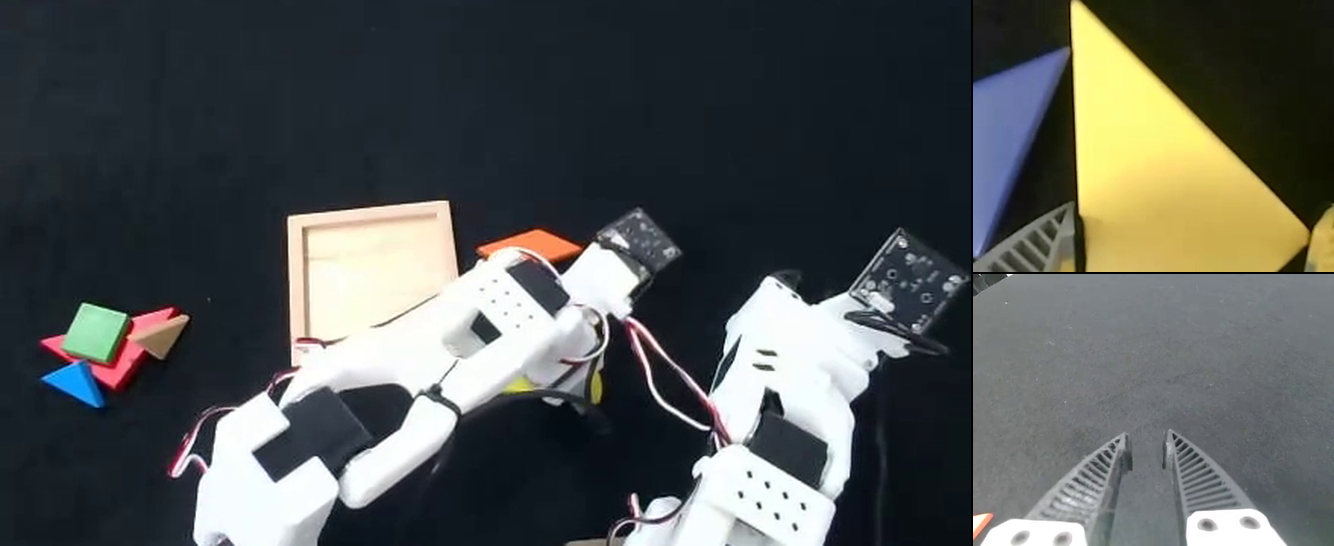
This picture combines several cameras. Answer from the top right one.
The yellow triangle at x=1162, y=238 closer than 9 cm to the lens? no
is the camera less than 6.2 cm away from the spot at x=1064, y=162 no
What's the depth of the spot at x=1271, y=157 in this frame? roughly 11.8 cm
Estimate the real-world distance between the spot at x=1064, y=162 and the yellow triangle at x=1162, y=238. roughly 2.7 cm
Please report the distance between the lens and the spot at x=1064, y=117. roughly 11.5 cm
is the spot at x=1237, y=11 closer than 20 cm to the camera yes
Give me the range from the camera to the spot at x=978, y=138. roughly 11.0 cm
